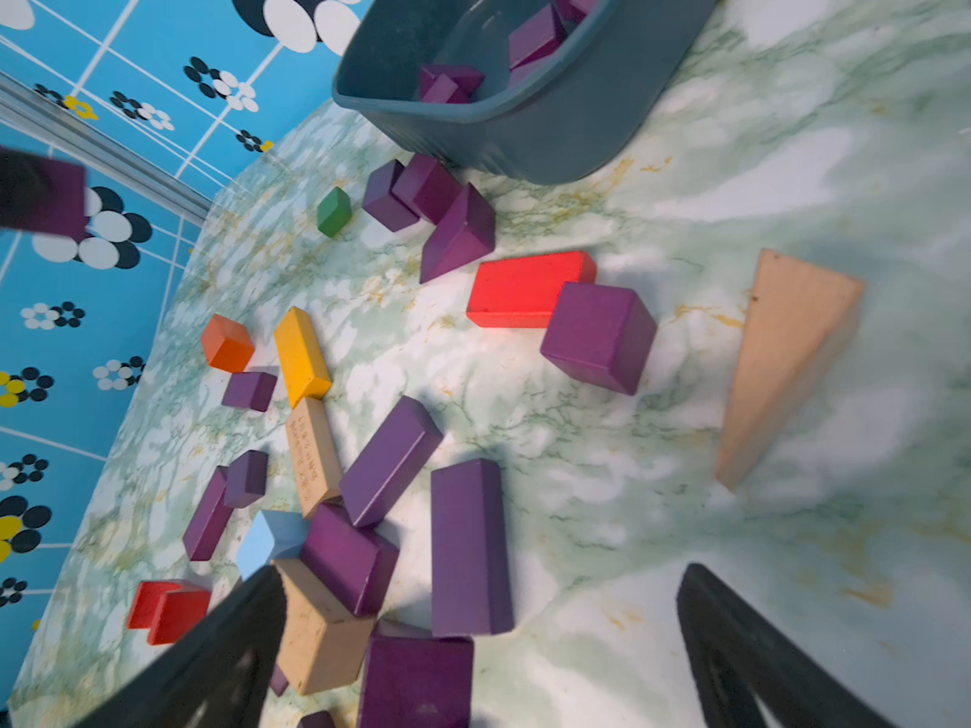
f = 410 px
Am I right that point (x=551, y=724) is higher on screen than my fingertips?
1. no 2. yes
1
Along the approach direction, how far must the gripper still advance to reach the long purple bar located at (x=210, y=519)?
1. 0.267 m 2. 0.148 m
2
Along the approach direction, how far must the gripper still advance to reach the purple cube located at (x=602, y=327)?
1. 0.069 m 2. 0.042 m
1
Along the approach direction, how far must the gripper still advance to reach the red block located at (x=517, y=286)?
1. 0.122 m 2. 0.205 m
1
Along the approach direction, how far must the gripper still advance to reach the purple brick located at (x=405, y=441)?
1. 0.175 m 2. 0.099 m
2
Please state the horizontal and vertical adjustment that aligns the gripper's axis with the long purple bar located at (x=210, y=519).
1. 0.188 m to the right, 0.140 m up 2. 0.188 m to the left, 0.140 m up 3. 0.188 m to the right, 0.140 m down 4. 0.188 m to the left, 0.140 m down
4
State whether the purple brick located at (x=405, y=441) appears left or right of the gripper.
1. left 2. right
1
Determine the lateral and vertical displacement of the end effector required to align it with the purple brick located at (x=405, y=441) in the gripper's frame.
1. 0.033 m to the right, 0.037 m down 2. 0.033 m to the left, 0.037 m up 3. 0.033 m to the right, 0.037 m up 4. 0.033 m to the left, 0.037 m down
4
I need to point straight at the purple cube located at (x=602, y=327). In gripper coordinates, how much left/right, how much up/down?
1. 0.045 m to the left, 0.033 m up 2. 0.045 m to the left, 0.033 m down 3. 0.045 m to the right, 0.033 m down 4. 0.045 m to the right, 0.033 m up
4
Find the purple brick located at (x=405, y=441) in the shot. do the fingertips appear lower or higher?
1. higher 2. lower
2
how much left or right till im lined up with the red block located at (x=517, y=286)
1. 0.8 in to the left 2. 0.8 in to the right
2
